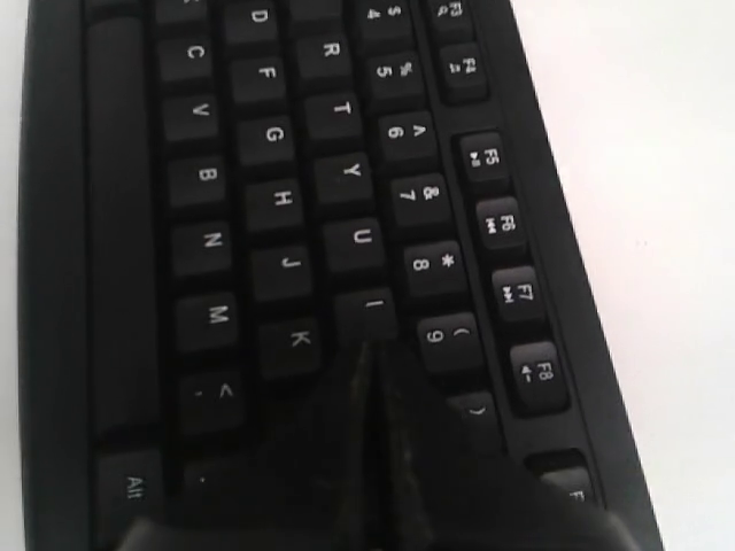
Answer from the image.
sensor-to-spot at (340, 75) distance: 15.6 cm
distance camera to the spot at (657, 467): 14.4 cm
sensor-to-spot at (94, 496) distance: 12.7 cm
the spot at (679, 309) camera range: 15.6 cm
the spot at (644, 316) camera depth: 15.6 cm
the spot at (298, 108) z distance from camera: 15.5 cm
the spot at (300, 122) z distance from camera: 15.3 cm
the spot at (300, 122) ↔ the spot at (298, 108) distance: 0.4 cm
